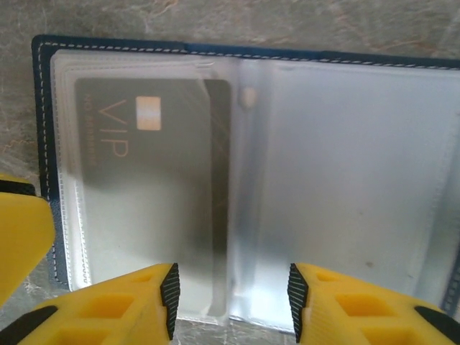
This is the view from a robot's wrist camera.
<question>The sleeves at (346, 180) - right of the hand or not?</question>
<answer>Yes</answer>
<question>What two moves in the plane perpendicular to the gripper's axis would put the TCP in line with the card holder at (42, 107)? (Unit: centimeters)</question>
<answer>Left: 7.6 centimeters, up: 4.7 centimeters</answer>
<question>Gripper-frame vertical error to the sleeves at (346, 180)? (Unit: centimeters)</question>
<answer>Up: 2.7 centimeters</answer>
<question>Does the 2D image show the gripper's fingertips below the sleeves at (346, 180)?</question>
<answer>Yes</answer>
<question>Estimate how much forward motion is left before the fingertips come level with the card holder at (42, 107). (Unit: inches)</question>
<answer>1.6 inches</answer>
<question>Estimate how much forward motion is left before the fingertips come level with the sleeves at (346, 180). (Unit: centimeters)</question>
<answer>1.7 centimeters</answer>
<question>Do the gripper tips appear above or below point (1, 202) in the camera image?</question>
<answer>Below</answer>
